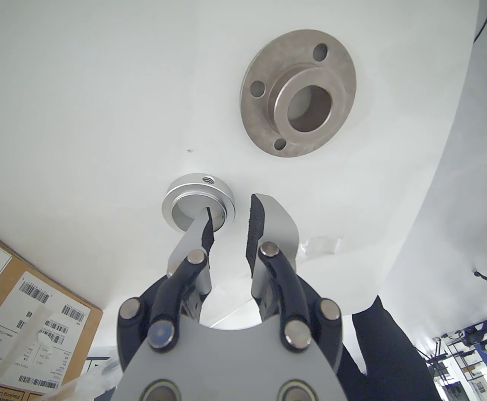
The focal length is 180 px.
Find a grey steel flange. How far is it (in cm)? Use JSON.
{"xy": [305, 70], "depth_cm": 6.6}
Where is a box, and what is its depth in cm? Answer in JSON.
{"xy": [48, 327], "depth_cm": 18.0}
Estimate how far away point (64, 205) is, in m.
0.13
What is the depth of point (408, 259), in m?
1.21
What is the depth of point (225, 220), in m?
0.13
